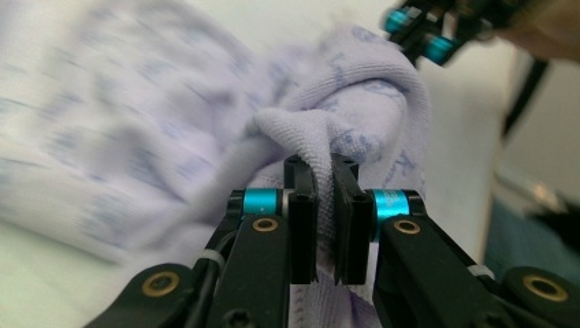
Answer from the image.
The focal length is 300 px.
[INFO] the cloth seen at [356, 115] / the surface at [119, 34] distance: 0.25 m
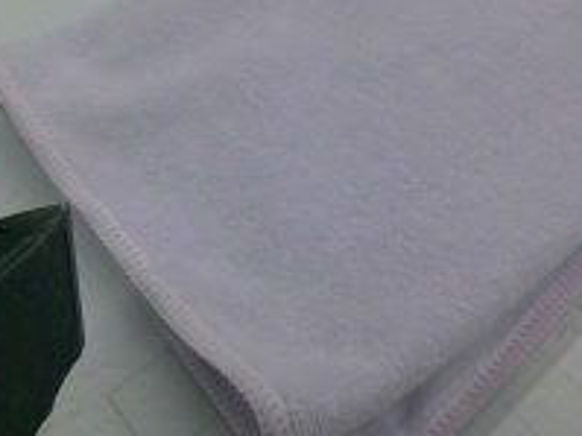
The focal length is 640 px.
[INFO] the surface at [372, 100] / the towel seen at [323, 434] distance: 0.12 m
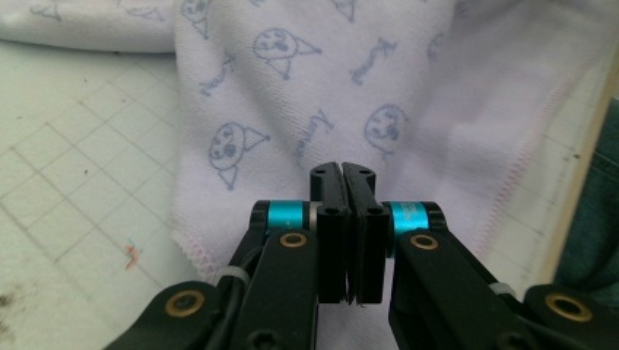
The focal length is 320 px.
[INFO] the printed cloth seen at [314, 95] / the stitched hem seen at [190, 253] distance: 0.08 m
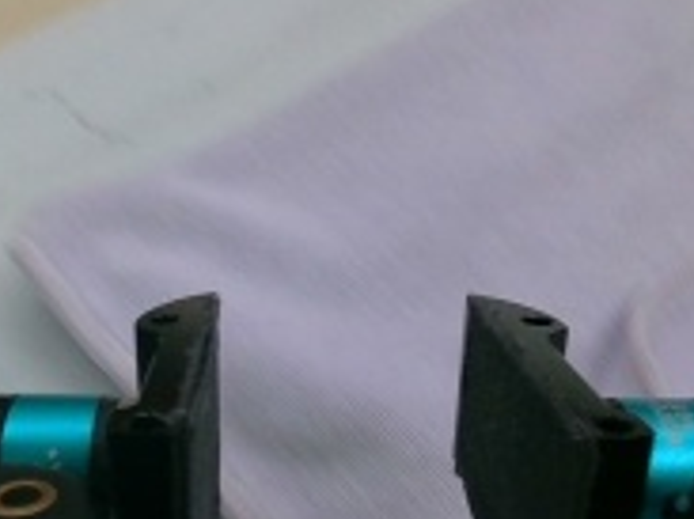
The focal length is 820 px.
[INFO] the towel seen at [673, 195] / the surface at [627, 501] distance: 0.20 m
